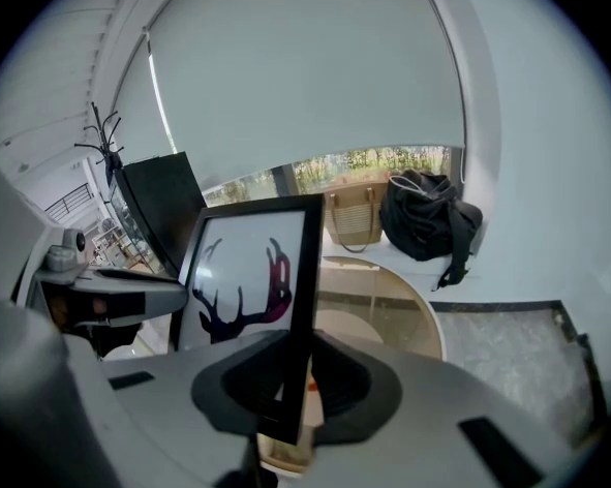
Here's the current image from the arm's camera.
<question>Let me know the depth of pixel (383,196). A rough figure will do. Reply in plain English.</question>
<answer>It's about 56 cm away.</answer>
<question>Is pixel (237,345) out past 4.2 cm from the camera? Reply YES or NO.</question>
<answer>YES</answer>
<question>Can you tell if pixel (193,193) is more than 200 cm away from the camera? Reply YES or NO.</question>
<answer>NO</answer>
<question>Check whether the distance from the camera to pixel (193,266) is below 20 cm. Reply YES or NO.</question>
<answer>YES</answer>
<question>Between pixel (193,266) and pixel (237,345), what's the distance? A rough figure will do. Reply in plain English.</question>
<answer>About 11 cm.</answer>
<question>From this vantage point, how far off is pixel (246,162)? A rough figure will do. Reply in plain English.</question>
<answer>I'd say 78 cm.</answer>
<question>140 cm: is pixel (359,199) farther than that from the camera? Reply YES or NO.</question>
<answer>NO</answer>
